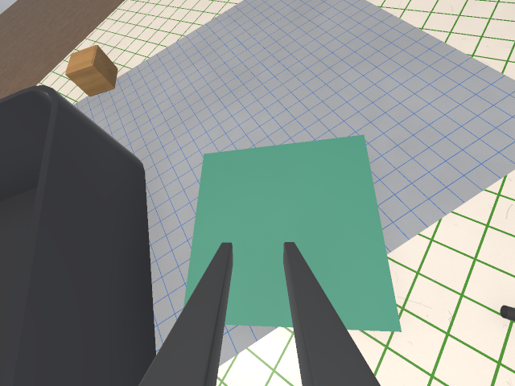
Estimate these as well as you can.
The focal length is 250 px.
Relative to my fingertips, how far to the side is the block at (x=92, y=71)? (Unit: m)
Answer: left by 0.153 meters
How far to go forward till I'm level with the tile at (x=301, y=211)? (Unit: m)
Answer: 0.029 meters
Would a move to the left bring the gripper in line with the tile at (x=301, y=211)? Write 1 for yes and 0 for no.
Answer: 0
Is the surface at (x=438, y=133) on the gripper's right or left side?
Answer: right
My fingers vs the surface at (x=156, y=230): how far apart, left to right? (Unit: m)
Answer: left by 0.070 meters
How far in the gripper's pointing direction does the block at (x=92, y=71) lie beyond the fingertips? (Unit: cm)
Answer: 15.4 centimeters
